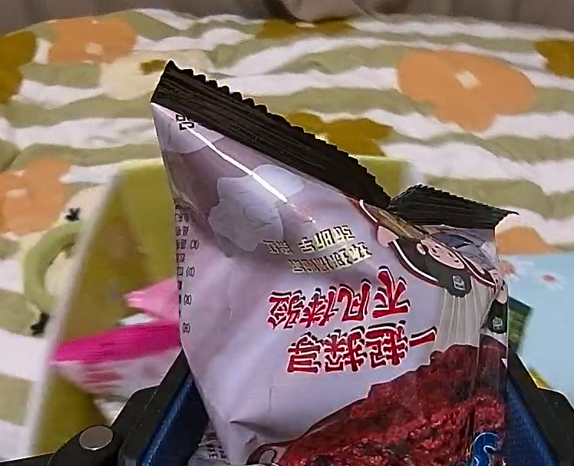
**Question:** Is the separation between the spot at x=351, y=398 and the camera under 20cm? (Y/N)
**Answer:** Y

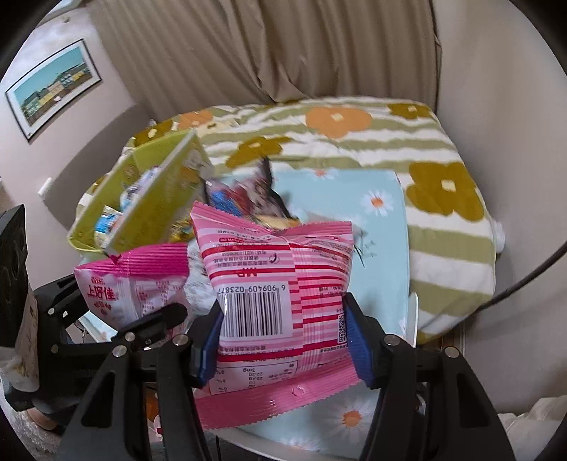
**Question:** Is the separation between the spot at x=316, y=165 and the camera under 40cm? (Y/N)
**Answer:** N

